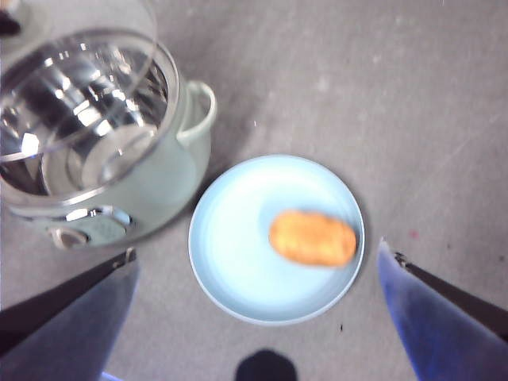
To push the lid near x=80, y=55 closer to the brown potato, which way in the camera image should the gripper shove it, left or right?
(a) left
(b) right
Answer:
b
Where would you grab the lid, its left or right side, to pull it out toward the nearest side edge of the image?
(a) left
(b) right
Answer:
a
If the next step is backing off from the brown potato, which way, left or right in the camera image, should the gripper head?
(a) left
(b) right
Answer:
a
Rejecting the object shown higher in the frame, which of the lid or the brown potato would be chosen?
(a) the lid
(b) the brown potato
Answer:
b
